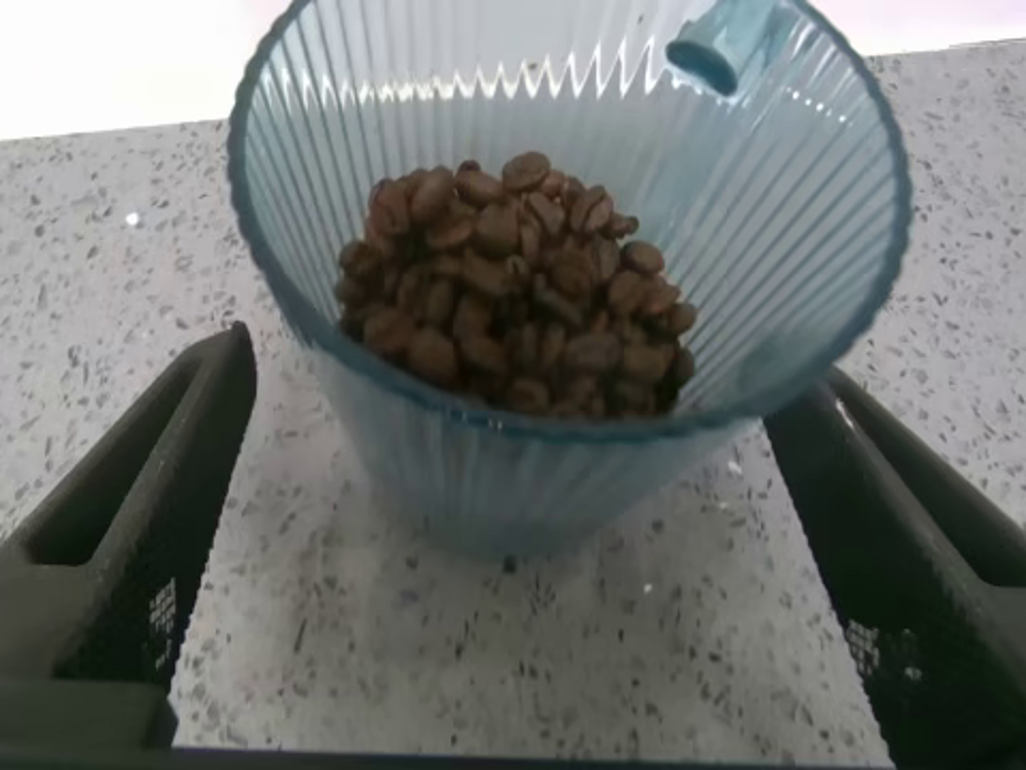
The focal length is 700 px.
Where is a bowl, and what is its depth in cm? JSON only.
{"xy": [702, 103], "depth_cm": 12.3}
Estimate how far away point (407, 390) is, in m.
0.072
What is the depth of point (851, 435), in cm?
9.7
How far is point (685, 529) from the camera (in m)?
0.173
